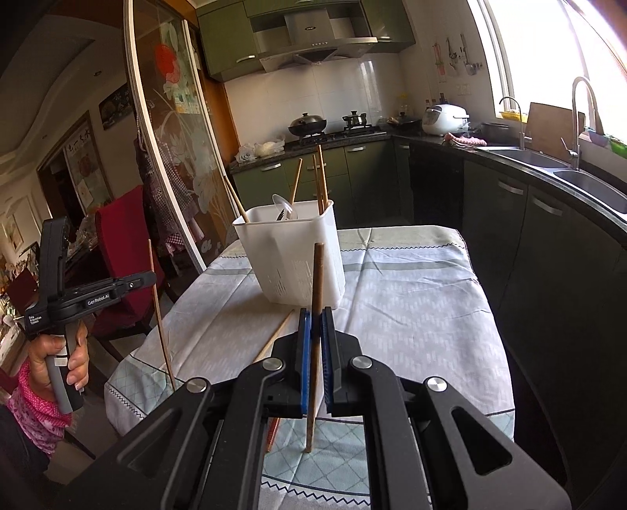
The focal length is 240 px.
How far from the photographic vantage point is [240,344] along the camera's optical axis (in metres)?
0.346

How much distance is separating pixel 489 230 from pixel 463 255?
633 millimetres

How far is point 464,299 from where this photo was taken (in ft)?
1.020

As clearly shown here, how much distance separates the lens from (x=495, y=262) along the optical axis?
2.653ft

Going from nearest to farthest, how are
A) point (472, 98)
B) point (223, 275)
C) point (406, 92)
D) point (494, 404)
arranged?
point (494, 404), point (223, 275), point (472, 98), point (406, 92)

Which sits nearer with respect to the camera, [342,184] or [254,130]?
[342,184]

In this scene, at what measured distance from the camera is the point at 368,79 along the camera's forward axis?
5.801 feet

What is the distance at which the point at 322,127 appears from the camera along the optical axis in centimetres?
174.1

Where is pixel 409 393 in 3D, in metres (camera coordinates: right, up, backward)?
(0.032, -0.043, -0.065)

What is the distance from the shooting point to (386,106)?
1.912m

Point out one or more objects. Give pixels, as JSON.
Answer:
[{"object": "loose chopstick", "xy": [274, 337]}]

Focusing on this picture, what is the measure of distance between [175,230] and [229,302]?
988 mm

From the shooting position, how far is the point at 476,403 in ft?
0.600

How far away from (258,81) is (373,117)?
1.135 meters

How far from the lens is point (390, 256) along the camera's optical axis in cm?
45.0

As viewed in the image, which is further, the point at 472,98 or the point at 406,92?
the point at 406,92

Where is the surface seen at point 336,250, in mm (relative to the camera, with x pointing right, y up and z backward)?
(35, 12, -341)

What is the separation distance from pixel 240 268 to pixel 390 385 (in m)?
0.517
